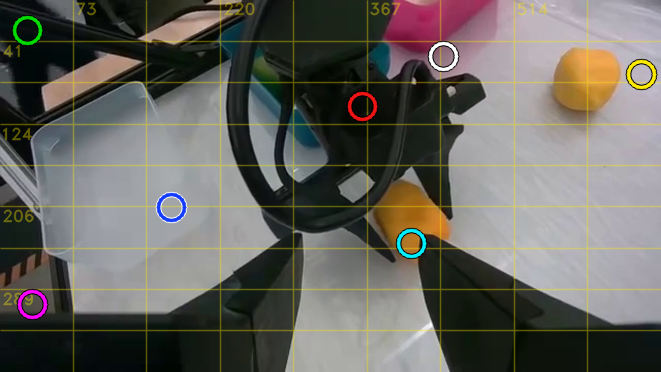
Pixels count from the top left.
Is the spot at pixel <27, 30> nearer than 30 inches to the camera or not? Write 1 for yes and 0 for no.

1

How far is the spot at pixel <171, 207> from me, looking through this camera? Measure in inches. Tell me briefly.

I'd say 14.0 inches.

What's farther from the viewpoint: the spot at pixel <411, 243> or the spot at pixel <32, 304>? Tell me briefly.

The more distant is the spot at pixel <32, 304>.

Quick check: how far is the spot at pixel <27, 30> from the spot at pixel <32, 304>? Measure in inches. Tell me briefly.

Somewhere around 51.5 inches.

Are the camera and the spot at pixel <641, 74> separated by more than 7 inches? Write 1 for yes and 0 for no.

1

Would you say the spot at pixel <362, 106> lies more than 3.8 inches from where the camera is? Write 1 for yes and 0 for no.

1

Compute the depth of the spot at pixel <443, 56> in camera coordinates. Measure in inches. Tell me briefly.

I'd estimate 16.1 inches.

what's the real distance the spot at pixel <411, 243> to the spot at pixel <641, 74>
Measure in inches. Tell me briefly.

I'd say 12.4 inches.

